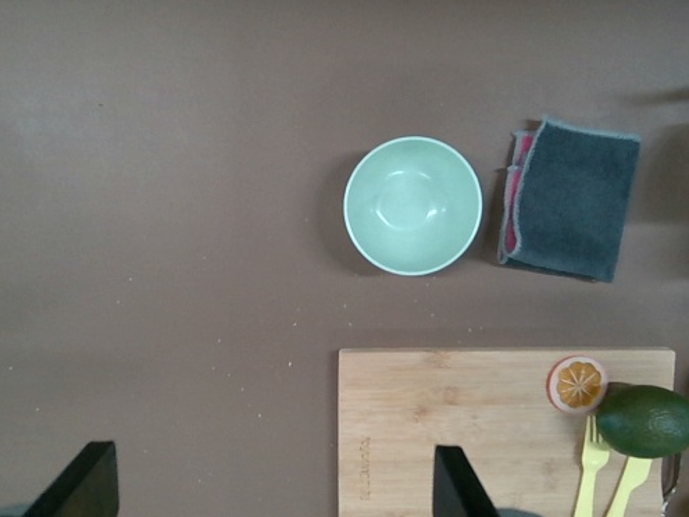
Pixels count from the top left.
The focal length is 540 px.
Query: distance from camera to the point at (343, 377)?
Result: 52.8 cm
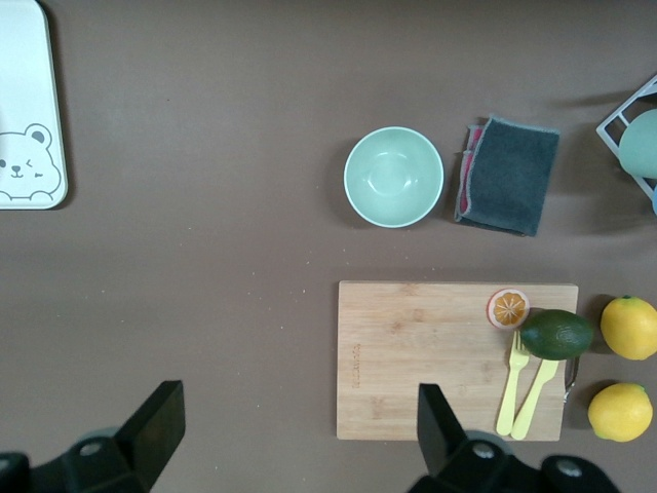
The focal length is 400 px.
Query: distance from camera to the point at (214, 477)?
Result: 61.0 cm
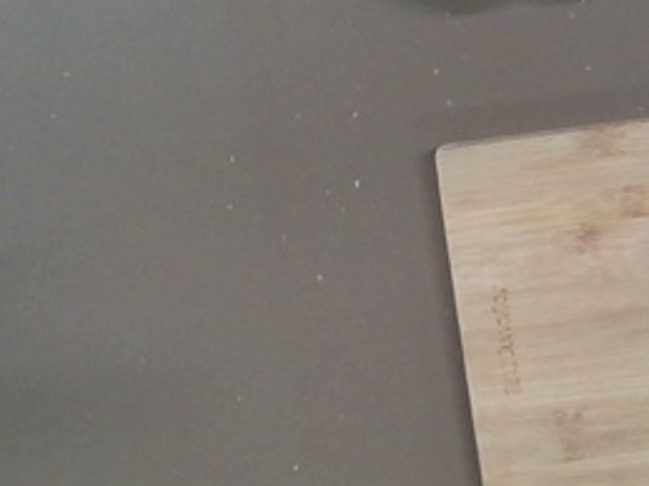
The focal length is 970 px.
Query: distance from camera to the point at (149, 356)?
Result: 62.5 cm
